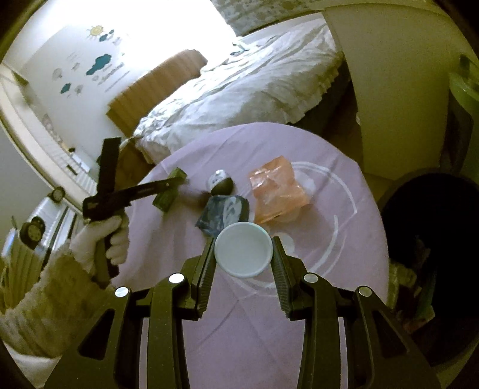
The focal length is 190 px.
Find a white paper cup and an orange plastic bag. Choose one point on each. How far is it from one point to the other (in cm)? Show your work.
White paper cup: at (244, 250), depth ~ 11.2 cm
Orange plastic bag: at (277, 188), depth ~ 19.2 cm
Difference in the image plane ~ 5.6 cm
Depth difference = 19.2 - 11.2 = 8.0 cm
Total distance = sqrt(difference in the image plane**2 + depth difference**2) = sqrt(5.6**2 + 8.0**2) = 9.8 cm
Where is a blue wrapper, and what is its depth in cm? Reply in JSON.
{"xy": [223, 214], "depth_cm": 21.6}
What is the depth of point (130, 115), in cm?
190.6
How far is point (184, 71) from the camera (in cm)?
212.5
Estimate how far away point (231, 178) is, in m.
0.280
